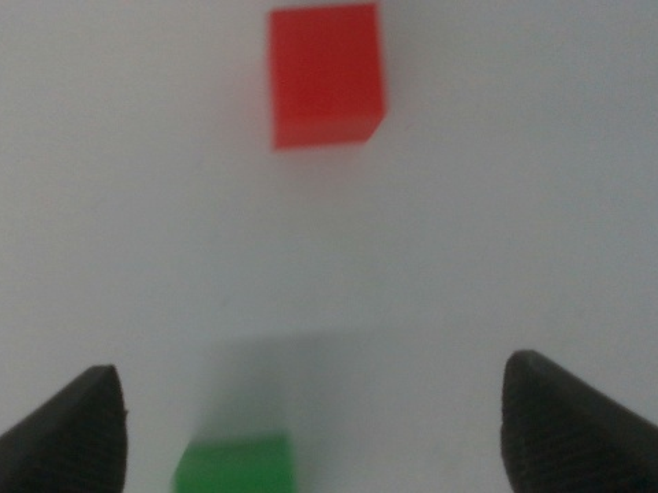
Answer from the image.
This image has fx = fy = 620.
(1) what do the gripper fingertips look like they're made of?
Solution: black rubber or plastic
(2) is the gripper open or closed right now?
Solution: The gripper is open, with a wide gap between its two fingers.
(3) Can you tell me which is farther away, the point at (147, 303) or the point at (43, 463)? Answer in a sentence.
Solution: The more distant is the point at (147, 303).
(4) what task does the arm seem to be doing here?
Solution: picking up or stacking blocks
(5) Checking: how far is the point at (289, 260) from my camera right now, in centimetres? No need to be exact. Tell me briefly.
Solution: 32 centimetres.
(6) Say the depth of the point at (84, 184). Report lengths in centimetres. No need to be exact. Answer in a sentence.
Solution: I'd estimate 31 centimetres.
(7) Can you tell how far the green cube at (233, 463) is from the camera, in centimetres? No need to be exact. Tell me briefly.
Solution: Close to 27 centimetres.
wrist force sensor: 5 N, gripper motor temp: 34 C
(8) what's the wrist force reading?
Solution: The wrist force sensor reads 5 N.
